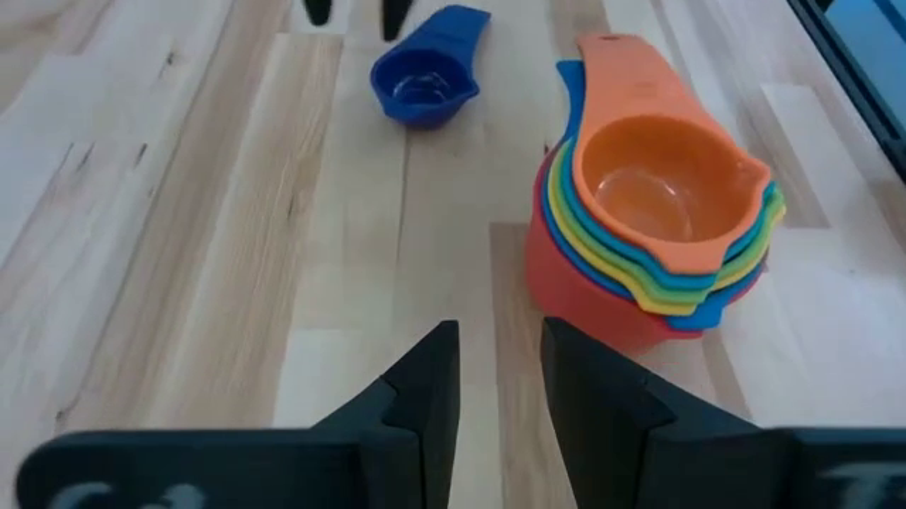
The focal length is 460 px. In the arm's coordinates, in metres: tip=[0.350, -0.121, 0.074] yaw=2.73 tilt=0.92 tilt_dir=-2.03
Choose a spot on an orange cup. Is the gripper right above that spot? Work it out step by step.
Orange cup: pixel (654, 176)
Spot straight below the gripper: (471, 421)
Error right in the picture ≈ 0.068 m
Error up in the picture ≈ 0.080 m
Picture right, in the arm's axes = (cos(yaw), sin(yaw)) = (cos(2.73), sin(2.73)) = (-0.916, 0.400)
Picture up, in the arm's axes = (-sin(yaw), cos(yaw)) = (-0.400, -0.916)
Move = error right * picture right + error up * picture up = 0.068 * (-0.916, 0.400) + 0.080 * (-0.400, -0.916) = (-0.094, -0.046) m
New position = tip + move = (0.350, -0.121) + (-0.094, -0.046) = (0.256, -0.167) m
Distance to move = sqrt((-0.094)^2 + (-0.046)^2) = 0.105 m
Lined up (within 0.02 m)? 0.105 >= 0.02, so no
